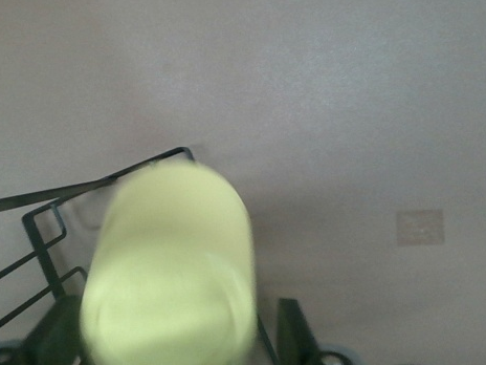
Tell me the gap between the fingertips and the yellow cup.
3.8 cm

